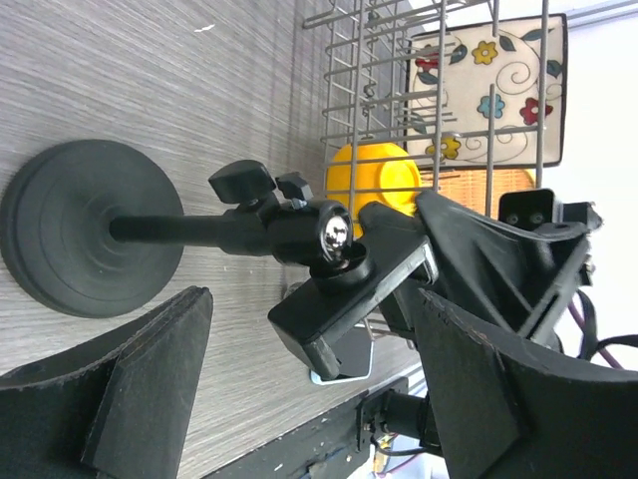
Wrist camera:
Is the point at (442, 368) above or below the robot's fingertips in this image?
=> Below
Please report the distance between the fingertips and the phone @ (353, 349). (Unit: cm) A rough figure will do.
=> Roughly 41 cm
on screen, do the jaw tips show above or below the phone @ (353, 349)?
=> Above
